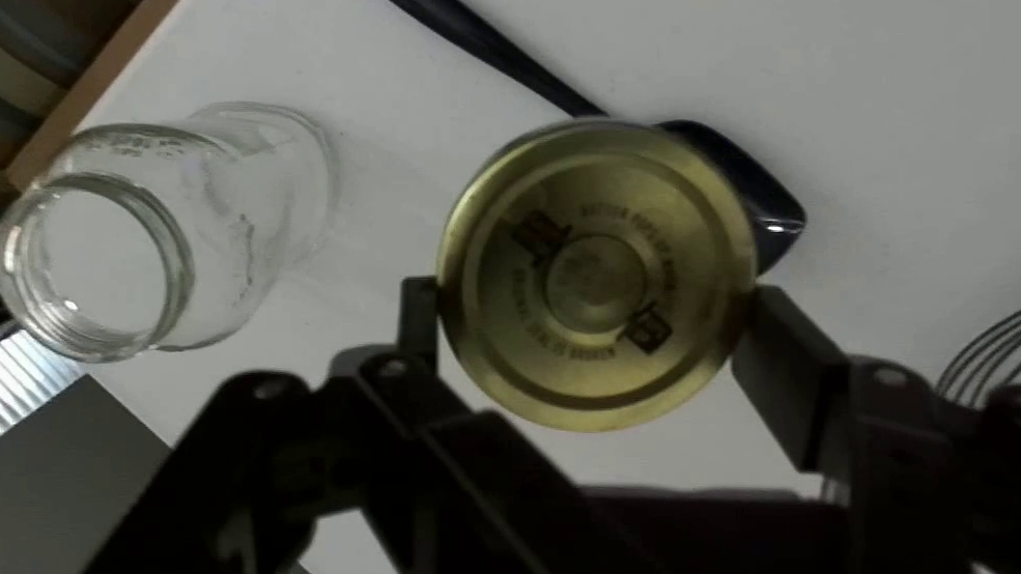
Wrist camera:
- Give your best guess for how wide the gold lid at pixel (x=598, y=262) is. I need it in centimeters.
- 6.5cm
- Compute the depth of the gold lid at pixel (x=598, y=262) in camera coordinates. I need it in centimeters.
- 16.0cm
